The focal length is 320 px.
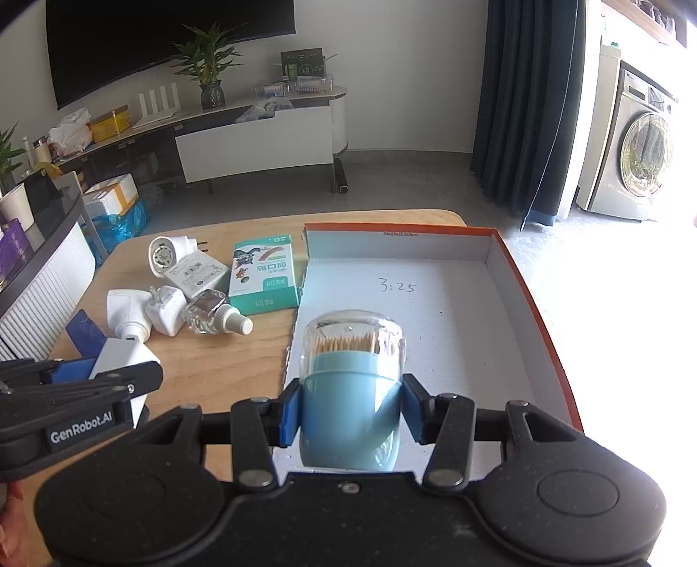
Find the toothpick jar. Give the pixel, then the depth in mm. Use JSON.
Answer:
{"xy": [352, 385], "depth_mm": 113}

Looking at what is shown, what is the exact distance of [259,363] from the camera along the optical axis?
0.940 ft

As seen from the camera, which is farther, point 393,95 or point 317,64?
point 393,95

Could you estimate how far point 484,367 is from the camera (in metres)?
0.276

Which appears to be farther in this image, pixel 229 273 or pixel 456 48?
pixel 456 48

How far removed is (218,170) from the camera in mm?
1138

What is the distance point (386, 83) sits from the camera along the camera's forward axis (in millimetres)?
1329

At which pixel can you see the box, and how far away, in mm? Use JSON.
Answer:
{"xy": [457, 314], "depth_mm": 323}

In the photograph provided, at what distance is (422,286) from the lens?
0.355 meters

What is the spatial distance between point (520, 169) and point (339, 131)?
75.8cm

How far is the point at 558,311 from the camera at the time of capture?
865mm

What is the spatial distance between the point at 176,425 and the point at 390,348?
0.268 ft

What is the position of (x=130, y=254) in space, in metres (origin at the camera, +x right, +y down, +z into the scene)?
(-0.365, -0.086, 0.442)

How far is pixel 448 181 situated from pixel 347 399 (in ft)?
5.228

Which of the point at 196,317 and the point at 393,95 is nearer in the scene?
the point at 196,317

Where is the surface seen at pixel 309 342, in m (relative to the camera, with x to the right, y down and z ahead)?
(-0.016, 0.014, 0.129)

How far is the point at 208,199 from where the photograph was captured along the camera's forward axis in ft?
4.710

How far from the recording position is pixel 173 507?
43 millimetres

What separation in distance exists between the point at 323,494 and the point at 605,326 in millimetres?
1122
